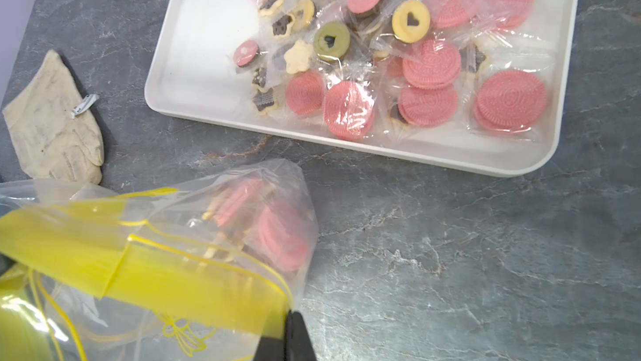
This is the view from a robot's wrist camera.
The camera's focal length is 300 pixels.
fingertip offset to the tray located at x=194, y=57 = left 10.7 cm, up 3.5 cm and forward 31.0 cm
